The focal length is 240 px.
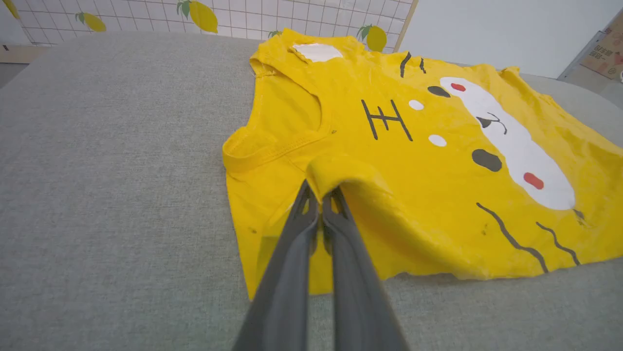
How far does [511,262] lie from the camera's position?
0.178m

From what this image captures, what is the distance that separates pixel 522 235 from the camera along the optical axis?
197 mm

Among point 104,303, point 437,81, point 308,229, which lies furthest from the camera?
point 437,81

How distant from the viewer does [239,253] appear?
0.153 metres

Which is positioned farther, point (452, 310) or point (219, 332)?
point (452, 310)

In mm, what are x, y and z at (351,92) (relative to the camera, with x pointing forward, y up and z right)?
(278, 87, 47)

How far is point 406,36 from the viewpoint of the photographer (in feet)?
3.423

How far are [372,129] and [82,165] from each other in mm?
250

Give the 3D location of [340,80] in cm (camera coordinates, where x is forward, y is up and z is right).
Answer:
(29.1, 10.7, 3.6)

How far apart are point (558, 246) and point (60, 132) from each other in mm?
447

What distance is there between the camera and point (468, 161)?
9.42 inches

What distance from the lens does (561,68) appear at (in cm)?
126.5

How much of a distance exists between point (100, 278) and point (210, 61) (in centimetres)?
25.7

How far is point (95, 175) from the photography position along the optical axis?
0.174 m

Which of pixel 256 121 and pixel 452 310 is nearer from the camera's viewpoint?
pixel 452 310

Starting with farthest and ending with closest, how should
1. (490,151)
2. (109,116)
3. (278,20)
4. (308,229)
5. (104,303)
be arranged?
(278,20) > (490,151) > (109,116) > (104,303) > (308,229)

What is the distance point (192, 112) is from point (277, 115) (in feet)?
0.269

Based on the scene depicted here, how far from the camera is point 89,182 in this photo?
0.170 meters

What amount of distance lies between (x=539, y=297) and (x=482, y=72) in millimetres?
345

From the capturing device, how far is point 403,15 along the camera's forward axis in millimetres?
812

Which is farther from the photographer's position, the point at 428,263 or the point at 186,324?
the point at 428,263

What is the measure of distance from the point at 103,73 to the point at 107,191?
17.8cm

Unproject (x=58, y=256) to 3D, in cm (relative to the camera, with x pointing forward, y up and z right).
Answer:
(13.8, -5.5, -15.6)
